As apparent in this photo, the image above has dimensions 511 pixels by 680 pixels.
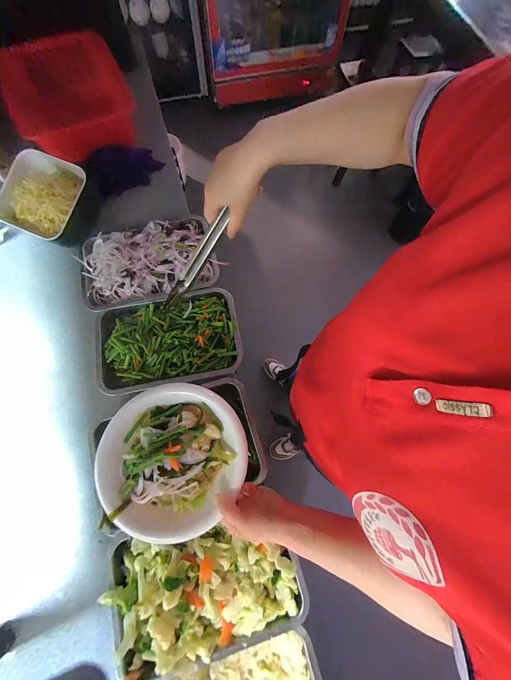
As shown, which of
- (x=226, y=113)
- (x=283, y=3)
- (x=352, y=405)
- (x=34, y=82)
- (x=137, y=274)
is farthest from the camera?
(x=226, y=113)

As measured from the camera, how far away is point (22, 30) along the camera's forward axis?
81.4 centimetres

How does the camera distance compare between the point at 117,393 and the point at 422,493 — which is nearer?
the point at 422,493

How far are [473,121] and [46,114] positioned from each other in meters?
1.018

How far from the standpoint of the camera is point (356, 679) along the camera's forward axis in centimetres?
78.0

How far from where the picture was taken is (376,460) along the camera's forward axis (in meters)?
0.191

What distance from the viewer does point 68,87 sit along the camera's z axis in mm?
699

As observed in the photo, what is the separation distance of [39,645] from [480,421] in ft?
2.319

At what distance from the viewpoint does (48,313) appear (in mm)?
599

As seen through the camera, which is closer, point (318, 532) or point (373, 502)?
point (373, 502)

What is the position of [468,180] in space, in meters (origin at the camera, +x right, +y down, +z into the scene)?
(0.154, -0.115, 0.185)

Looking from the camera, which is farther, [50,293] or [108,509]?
[50,293]

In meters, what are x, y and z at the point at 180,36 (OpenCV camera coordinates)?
(-0.395, -1.604, 1.361)

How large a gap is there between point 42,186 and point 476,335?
0.761m

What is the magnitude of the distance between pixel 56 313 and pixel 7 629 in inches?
22.22

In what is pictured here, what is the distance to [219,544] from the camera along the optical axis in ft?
1.426

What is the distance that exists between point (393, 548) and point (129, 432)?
35.2 centimetres

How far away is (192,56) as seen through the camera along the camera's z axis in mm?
1440

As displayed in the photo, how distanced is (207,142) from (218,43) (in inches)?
20.93

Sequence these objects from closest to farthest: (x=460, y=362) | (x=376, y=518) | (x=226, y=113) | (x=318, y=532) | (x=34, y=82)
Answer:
(x=460, y=362) < (x=376, y=518) < (x=318, y=532) < (x=34, y=82) < (x=226, y=113)

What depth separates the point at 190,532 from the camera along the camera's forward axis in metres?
0.367

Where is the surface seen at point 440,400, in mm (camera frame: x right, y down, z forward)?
(118, 39, 165)

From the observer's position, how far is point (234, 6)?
126.7cm
